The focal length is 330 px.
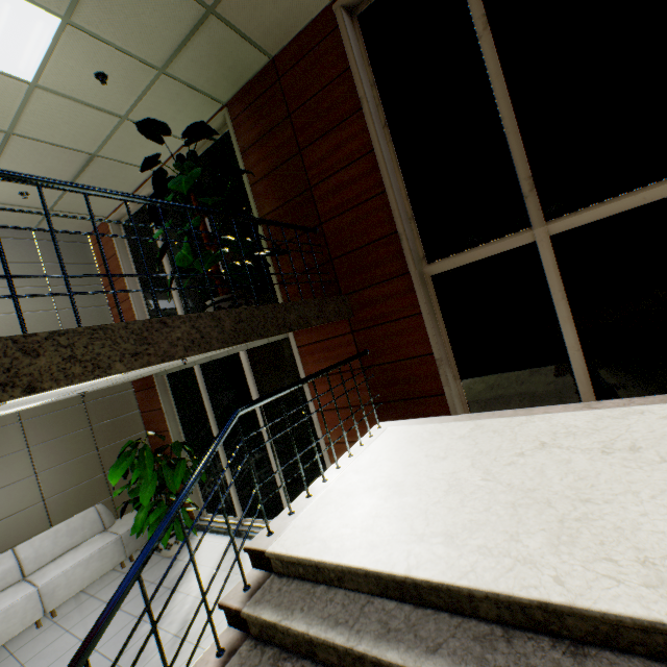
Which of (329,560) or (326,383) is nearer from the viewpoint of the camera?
(329,560)

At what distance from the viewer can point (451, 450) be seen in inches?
119

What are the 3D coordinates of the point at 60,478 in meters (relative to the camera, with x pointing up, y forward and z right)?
(-2.75, 6.31, -5.16)

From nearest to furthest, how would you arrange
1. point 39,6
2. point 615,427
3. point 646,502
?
point 646,502, point 615,427, point 39,6

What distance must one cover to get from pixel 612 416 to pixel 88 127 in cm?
706

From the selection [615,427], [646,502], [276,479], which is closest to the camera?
[646,502]

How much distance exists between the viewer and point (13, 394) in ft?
5.13

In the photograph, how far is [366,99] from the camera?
3857mm

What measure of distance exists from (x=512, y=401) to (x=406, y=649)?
2833mm

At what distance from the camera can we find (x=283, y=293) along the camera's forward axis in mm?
4969

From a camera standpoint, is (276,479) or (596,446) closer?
(596,446)

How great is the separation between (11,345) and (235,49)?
4.40 metres

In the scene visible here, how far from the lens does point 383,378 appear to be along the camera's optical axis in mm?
4332

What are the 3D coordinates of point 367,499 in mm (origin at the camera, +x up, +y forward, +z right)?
(-1300, 2607, 265)

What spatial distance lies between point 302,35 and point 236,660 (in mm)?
6054

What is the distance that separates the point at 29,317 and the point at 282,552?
7.23 m

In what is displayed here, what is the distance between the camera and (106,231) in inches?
287

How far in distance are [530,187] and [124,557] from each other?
27.9 feet

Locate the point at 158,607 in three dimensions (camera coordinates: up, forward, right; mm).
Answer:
(-3916, 4773, -2499)

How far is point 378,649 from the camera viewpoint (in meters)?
1.58

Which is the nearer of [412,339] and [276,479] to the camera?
[412,339]

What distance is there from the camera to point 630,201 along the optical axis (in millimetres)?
2961

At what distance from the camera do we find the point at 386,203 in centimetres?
395
